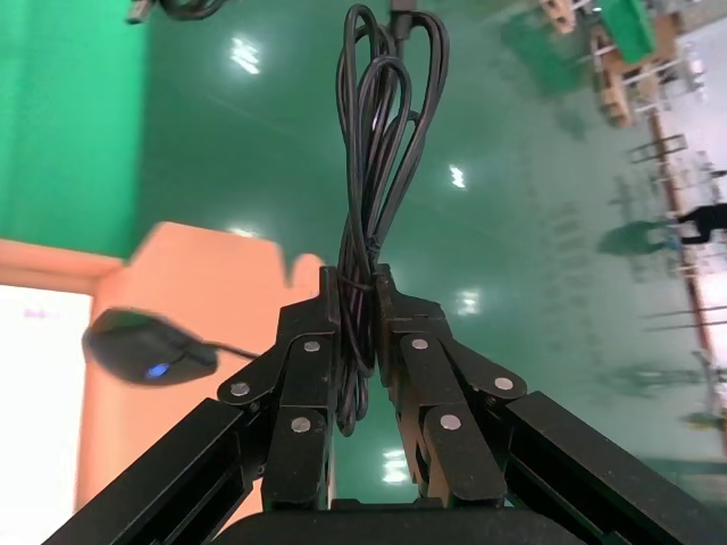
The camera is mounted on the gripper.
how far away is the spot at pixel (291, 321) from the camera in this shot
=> 125 mm
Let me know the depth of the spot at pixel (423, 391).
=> 98 mm
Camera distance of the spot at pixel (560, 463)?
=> 87 mm
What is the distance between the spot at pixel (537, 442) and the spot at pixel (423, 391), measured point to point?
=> 22 mm
